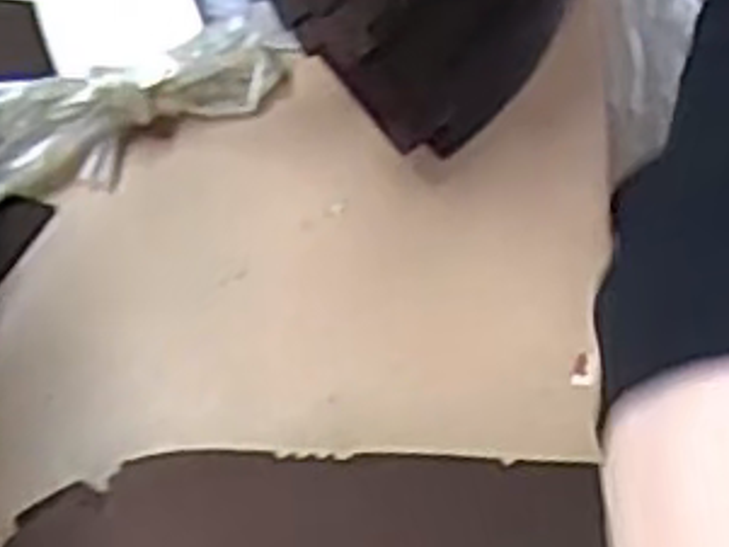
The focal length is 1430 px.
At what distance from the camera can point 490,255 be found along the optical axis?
1.495 ft

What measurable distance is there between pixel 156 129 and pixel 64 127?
0.032 m

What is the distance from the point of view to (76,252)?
0.452m

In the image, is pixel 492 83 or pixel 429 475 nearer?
pixel 429 475

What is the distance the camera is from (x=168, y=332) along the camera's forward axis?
0.432 meters

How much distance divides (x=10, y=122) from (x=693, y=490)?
0.939 feet

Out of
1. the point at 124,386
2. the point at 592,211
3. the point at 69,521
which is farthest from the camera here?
the point at 592,211

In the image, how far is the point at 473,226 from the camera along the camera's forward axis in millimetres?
462

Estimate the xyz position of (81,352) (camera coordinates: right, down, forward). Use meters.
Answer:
(-0.086, 0.024, 0.429)

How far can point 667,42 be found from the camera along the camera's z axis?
0.615 metres

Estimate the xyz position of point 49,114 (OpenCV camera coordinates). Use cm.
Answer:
(-10.4, -5.2, 46.7)

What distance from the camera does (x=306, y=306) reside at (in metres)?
0.438

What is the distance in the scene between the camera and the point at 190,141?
18.90 inches

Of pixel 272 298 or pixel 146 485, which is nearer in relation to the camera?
pixel 146 485

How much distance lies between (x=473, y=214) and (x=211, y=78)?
99 mm

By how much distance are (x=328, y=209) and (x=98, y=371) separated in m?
0.092

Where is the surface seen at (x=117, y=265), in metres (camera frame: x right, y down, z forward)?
(-0.078, -0.003, 0.448)

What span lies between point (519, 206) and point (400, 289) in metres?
0.053

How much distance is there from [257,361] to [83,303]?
0.197ft

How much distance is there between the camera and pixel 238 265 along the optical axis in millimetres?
447

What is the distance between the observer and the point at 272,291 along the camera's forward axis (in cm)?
44.1

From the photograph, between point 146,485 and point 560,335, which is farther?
point 560,335

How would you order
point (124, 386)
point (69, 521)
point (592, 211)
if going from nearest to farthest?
point (69, 521) < point (124, 386) < point (592, 211)
